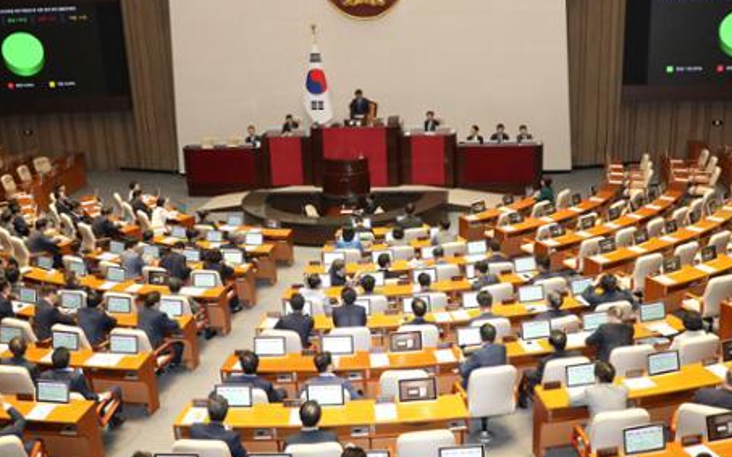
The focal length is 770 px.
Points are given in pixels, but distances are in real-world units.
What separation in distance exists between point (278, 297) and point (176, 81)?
10.4 m

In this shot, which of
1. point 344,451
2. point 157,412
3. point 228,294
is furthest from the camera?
point 228,294

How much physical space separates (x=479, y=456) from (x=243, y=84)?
1660 cm

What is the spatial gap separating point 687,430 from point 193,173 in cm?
1564

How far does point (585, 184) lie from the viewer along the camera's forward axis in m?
20.2

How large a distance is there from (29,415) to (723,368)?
273 inches

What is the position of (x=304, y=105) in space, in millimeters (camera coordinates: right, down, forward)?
(-1674, -3352, 21006)

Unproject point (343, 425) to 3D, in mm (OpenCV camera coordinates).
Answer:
(-210, 1837, 7258)

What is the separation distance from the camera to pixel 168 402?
9610 millimetres

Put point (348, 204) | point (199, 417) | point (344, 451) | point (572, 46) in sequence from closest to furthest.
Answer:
1. point (344, 451)
2. point (199, 417)
3. point (348, 204)
4. point (572, 46)

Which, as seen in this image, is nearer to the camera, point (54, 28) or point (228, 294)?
point (228, 294)

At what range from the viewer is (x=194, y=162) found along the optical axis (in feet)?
65.6

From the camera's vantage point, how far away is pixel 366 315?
9.78 metres

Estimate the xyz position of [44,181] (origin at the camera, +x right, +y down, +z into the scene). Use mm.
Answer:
(-8169, -1195, 19714)

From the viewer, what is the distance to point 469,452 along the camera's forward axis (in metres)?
6.30

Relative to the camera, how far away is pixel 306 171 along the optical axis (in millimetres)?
19679

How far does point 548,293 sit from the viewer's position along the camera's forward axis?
34.3 feet

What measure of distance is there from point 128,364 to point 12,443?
218 cm

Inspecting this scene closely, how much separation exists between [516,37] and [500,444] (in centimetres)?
1427

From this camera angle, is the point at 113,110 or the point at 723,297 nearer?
the point at 723,297

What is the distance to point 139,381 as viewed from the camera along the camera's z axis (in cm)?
909

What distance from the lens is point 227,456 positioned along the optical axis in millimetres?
6435

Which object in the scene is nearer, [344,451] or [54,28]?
[344,451]
